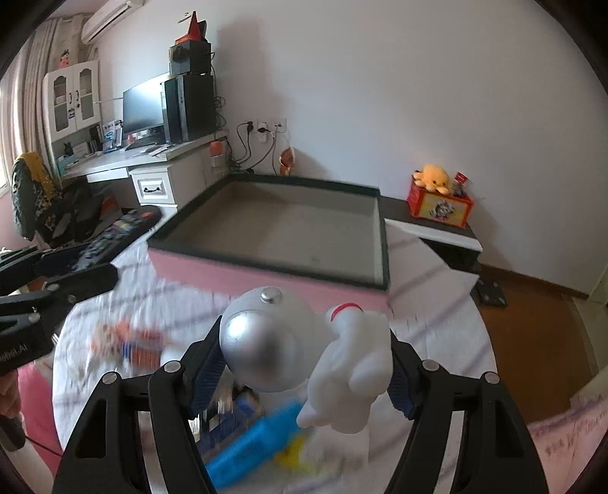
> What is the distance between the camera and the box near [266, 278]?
21.7 centimetres
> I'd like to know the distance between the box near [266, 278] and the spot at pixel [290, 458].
15.6 centimetres
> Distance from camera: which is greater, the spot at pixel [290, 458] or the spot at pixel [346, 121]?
The spot at pixel [346, 121]
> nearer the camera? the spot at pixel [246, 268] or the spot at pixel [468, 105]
The spot at pixel [246, 268]
